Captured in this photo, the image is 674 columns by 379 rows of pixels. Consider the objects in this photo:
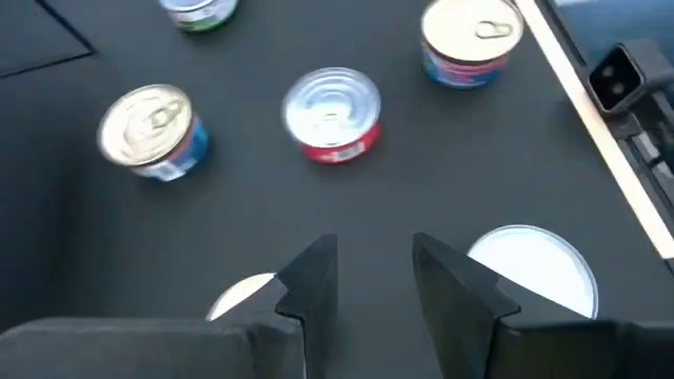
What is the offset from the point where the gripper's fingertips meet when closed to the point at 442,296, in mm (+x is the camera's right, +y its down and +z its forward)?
(14, 5, -29)

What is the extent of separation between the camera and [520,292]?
6.7cm

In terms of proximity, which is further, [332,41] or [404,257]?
[332,41]

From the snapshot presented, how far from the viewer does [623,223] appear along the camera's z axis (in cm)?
27.5

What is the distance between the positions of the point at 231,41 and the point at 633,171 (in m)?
0.43

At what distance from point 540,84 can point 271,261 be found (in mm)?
310

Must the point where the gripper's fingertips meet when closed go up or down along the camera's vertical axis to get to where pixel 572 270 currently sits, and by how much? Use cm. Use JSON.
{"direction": "down", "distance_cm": 3.4}

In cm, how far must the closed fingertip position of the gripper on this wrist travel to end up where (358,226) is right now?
19.1

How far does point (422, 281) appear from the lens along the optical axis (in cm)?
9.4

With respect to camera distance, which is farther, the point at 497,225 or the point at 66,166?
the point at 66,166

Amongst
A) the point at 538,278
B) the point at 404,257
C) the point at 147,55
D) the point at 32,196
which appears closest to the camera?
the point at 538,278

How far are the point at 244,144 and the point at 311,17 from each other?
0.18 meters

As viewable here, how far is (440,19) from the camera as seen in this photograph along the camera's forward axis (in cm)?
32.4

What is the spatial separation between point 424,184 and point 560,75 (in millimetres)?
182

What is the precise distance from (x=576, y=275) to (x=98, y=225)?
41.4 cm

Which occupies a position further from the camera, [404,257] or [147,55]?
[147,55]

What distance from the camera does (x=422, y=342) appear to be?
10.18 inches

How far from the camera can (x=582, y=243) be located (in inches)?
10.74

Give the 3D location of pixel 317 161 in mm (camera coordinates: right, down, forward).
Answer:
(-21, -31, 326)

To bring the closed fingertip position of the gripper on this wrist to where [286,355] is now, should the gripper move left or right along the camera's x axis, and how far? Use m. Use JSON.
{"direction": "left", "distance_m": 0.018}

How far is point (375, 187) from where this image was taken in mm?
313

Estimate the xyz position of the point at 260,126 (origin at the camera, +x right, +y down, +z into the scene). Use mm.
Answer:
(-82, -70, 355)

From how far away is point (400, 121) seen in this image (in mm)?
337

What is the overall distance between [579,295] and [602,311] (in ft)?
0.15

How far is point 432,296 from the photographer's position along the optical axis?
0.287 ft

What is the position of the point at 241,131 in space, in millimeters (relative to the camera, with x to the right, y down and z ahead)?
(-103, -65, 356)

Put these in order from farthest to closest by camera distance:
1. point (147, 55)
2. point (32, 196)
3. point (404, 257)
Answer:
point (147, 55) > point (32, 196) > point (404, 257)
